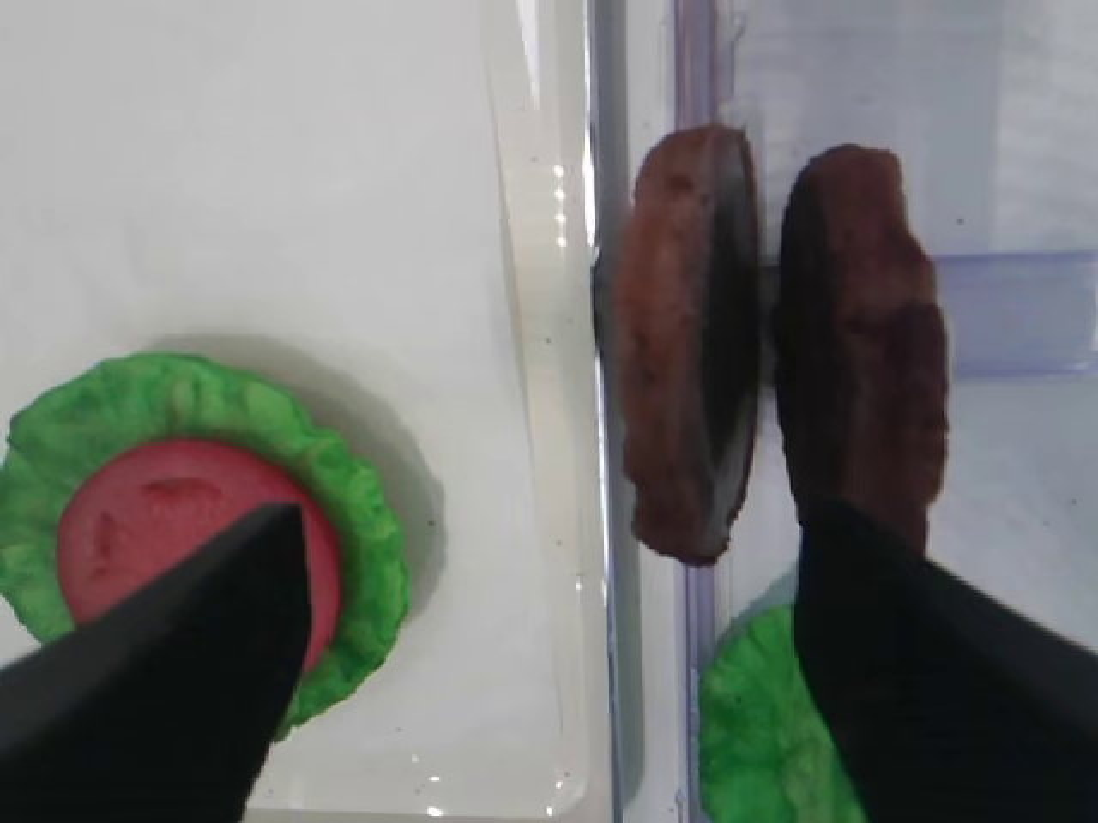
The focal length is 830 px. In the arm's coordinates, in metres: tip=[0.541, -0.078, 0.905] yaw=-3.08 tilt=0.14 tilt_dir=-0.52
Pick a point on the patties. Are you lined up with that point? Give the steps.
Patties: at (687, 362)
Going straight down, the gripper lands at: (598, 349)
Gap right in the picture ≈ 0.020 m
Gap up in the picture ≈ 0.021 m
Picture right, in the arm's axes = (cos(yaw), sin(yaw)) = (cos(-3.08), sin(-3.08)) = (-0.998, -0.062)
Picture up, in the arm's axes = (-sin(yaw), cos(yaw)) = (0.062, -0.998)
Move = gap right * picture right + gap up * picture up = 0.020 * (-0.998, -0.062) + 0.021 * (0.062, -0.998) = (-0.019, -0.022) m
Goal = tip + move = (0.541, -0.078) + (-0.019, -0.022) = (0.522, -0.100) m
Distance to move = sqrt((-0.019)^2 + (-0.022)^2) = 0.029 m
Lined up (within 0.02 m)? 0.029 >= 0.02, so no
